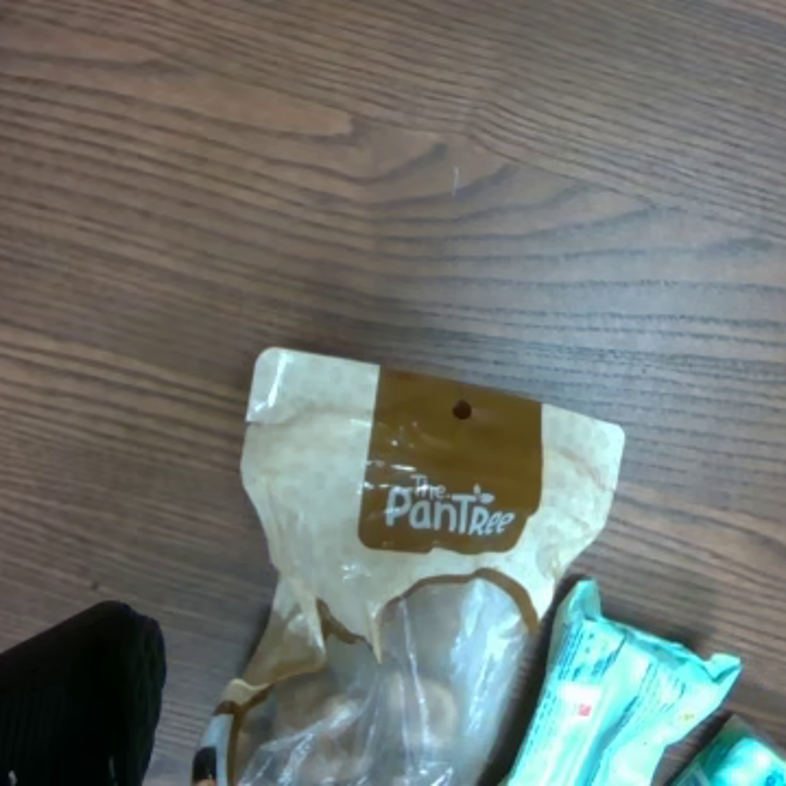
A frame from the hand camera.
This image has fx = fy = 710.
Operator: How far apart are the fingertips and the pantree pouch @ <433, 525> (inches)?
Robot: 6.2
